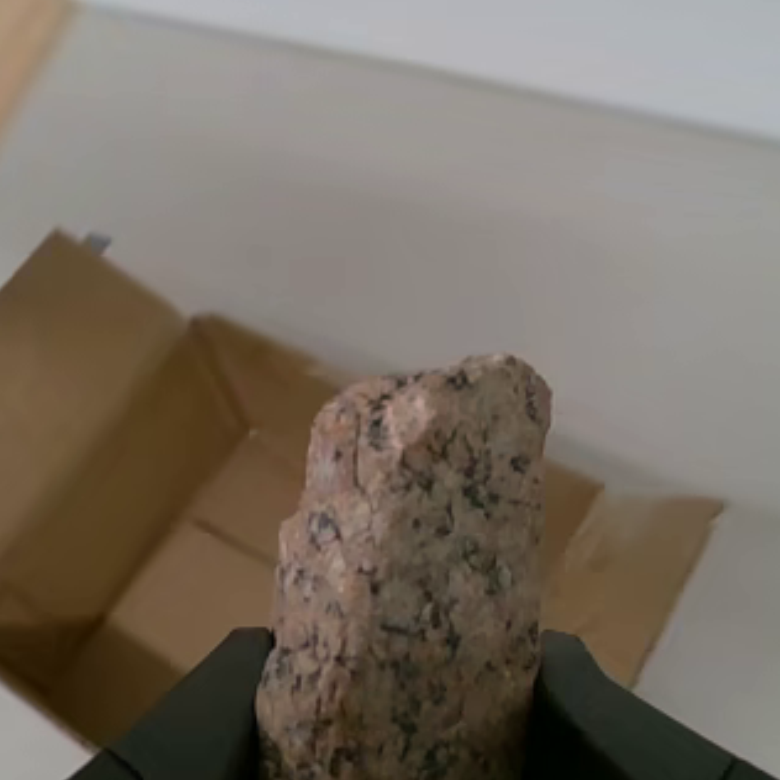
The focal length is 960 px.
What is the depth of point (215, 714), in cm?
8.2
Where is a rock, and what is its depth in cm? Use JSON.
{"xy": [406, 623], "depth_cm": 7.9}
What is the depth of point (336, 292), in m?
0.613
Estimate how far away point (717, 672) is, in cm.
45.0
